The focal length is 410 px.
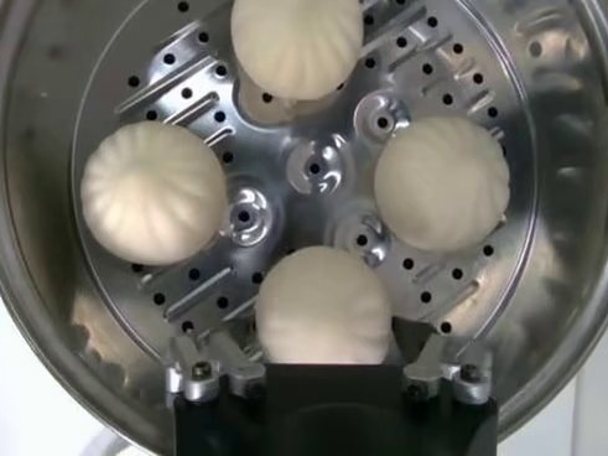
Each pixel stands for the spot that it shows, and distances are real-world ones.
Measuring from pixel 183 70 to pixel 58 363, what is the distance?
0.570ft

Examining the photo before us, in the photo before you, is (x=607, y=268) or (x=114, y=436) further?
(x=114, y=436)

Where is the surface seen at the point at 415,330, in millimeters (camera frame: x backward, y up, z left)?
(-195, -49, -54)

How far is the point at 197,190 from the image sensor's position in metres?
0.203

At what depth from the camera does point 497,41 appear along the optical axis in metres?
0.245

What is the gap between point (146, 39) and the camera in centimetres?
24.3

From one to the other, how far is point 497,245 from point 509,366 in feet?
0.275

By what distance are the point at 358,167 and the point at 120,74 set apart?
0.503 ft

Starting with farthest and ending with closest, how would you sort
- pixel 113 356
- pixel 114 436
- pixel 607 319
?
pixel 114 436 > pixel 113 356 > pixel 607 319

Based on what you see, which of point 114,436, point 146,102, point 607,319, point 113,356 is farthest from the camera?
point 114,436

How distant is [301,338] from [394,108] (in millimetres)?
149

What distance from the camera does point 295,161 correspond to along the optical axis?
0.815 ft

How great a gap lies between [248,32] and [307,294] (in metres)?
0.143

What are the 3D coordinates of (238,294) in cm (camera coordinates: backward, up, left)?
(-24.3, -4.0, 3.9)

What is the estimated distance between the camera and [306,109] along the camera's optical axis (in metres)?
0.249

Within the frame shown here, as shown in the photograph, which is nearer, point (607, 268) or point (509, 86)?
point (607, 268)

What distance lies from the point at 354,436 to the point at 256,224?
0.474 ft

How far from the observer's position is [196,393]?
0.142 m

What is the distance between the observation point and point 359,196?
0.818ft

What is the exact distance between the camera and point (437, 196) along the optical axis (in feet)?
0.691

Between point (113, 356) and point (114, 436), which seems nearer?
point (113, 356)

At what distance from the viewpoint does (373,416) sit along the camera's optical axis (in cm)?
13.5

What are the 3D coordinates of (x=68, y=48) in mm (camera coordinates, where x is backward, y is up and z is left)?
(-210, 93, 123)
